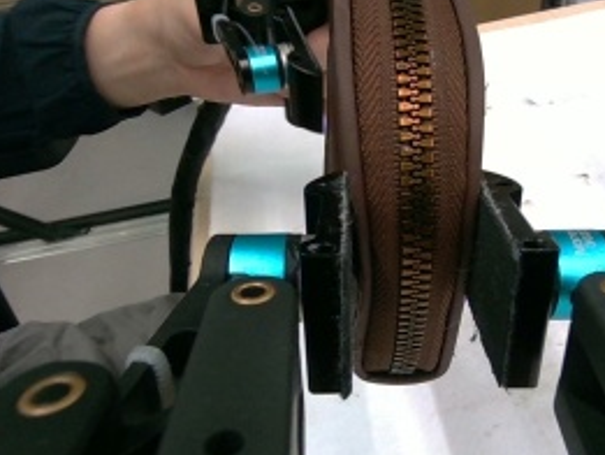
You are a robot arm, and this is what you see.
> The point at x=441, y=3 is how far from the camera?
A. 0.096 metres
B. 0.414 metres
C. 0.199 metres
A
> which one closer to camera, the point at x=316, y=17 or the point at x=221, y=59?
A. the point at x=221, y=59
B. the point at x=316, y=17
B
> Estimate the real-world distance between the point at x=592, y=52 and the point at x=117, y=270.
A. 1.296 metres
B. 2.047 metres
A
